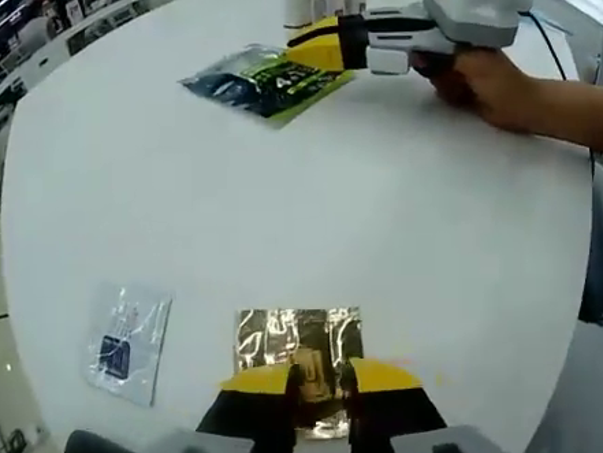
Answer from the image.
1. The gold foil sachet at [294, 341] nearer to the lens than the spot at [319, 108]?
yep
2. Which has the larger depth value, the spot at [372, 344] or the white round table at [278, 197]? Tell me briefly.
The white round table at [278, 197] sits farther back.
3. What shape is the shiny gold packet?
It is roughly rectangular.
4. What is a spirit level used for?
It is used to check whether a surface is perfectly horizontal or vertical.
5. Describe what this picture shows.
Two grippers with yellow-and-black fingers are at a white table with a few flat packets on it, and a person's hand is holding the gripper at the top.
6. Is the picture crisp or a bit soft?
It is a bit soft, so the small printing on the packets is hard to read.
7. If you measured straight from the dark printed sachet at [264, 81] to the gold foil sachet at [294, 341] with a ruler, what would you get? Tell me briefly.
Close to 9.0 inches.
